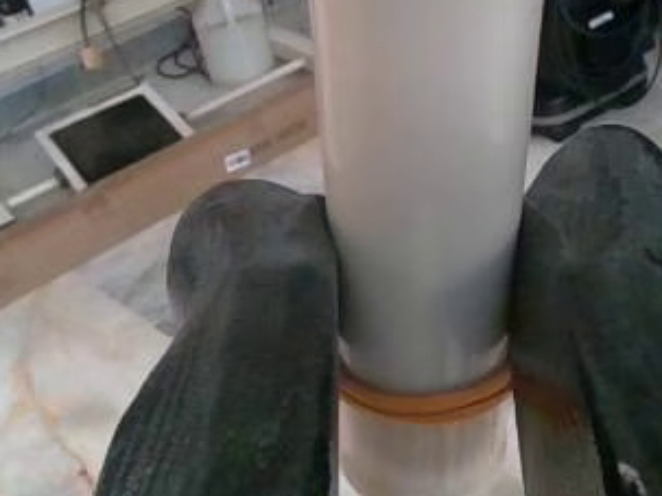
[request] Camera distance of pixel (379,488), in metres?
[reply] 0.115 m
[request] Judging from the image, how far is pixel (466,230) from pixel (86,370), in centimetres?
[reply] 127.3 cm
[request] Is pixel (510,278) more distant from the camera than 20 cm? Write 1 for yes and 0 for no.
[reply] 0
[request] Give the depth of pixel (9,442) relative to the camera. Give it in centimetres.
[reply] 121.5 cm
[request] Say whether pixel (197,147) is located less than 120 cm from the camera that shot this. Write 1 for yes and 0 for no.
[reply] 0
